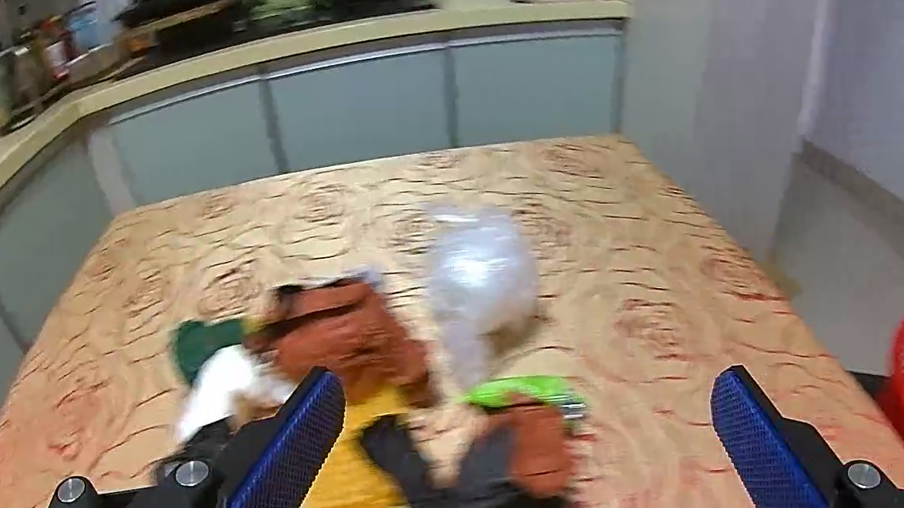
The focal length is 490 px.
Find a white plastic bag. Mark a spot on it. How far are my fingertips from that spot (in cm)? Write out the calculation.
Where the fingertips would meet: pixel (523, 370), depth ≈ 13.1 cm
White plastic bag: pixel (483, 271), depth ≈ 26.5 cm
Ahead = object depth − fingertip depth = 26.5 − 13.1 = 13.4 cm
Right of the fingertips ≈ -2.2 cm
Down from the fingertips ≈ -1.9 cm
Distance = √(ahead² + right² + down²) = √(13.4² + (-2.2)² + (-1.9)²) = 13.7 cm
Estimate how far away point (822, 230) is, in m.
1.605
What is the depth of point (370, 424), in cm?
19.2
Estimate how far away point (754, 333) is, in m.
0.304
